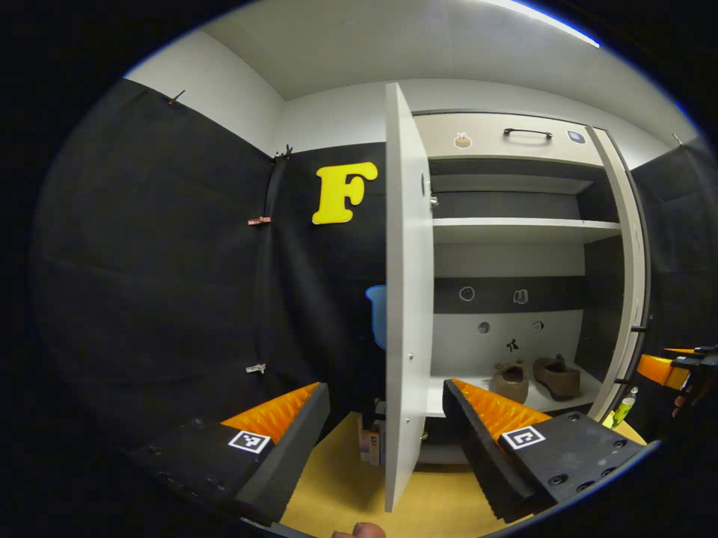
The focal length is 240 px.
additional distance point (208, 179) beyond point (542, 143): 38.8 cm
greater camera distance (point (446, 100), point (235, 394)): point (446, 100)
point (522, 161) depth: 39.4 cm
deeper of point (434, 373) and point (315, 149): point (315, 149)
